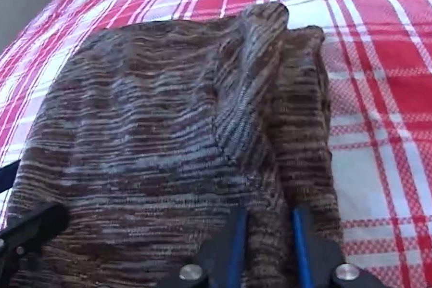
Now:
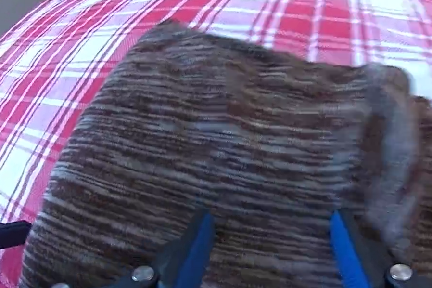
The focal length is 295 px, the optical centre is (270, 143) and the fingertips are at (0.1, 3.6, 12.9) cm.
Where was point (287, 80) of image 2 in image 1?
[177, 37]
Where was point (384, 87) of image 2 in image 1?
[250, 20]
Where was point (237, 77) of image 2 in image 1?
[138, 46]
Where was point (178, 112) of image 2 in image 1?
[99, 81]
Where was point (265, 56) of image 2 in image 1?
[164, 26]
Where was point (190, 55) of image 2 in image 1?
[109, 44]
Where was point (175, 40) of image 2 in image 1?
[101, 39]
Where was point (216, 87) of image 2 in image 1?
[123, 58]
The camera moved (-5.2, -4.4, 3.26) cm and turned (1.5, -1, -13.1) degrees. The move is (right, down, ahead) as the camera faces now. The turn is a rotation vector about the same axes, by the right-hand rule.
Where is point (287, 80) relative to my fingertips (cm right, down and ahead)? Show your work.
In image 1: (177, 37)
Lens distortion: noticeable, but triangulation still works here
With the camera's turn undone = (177, 37) rotated by (-1.5, 1, 13.1) degrees = (209, 29)
Disparity in x = 209 - 287 = -78 px
Pixels from centre = 209 - 270 = -61 px
Depth = (focal length * move right - pixels from centre * move ahead) / disparity = (295 * (-5.2) - (-61) * 3.26) / (-78) = (-1534 - (-198.86)) / (-78) = -1335.14 / (-78) = 17.1 cm
Right of the camera = (x - centre x) * depth / focal length = (287 - 270) * 17.1 / 295 = 1.0 cm
Down from the camera = (y - centre y) * depth / focal length = (80 - 143) * 17.1 / 295 = -3.7 cm
Offset = (right, down, depth) - fingertips = (1.0, -3.7, 17.1) - (0.1, 3.6, 12.9) = (0.9, -7.3, 4.2) cm
Between the fingers? no
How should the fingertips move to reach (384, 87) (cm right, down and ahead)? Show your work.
In image 1: (250, 20)
Lens distortion: small
With the camera's turn undone = (250, 20) rotated by (-1.5, 1, 13.1) degrees = (283, 28)
Disparity in x = 283 - 384 = -101 px
Pixels from centre = 283 - 270 = 13 px
Depth = (focal length * move right - pixels from centre * move ahead) / disparity = (295 * (-5.2) - 13 * 3.26) / (-101) = (-1534 - 42.38) / (-101) = -1576.38 / (-101) = 15.6 cm
Right of the camera ≈ 6.4 cm
Down from the camera ≈ -3.1 cm
Offset = (right, down, depth) - fingertips = (6.4, -3.1, 15.6) - (0.1, 3.6, 12.9) = (6.3, -6.7, 2.7) cm
Between the fingers? no
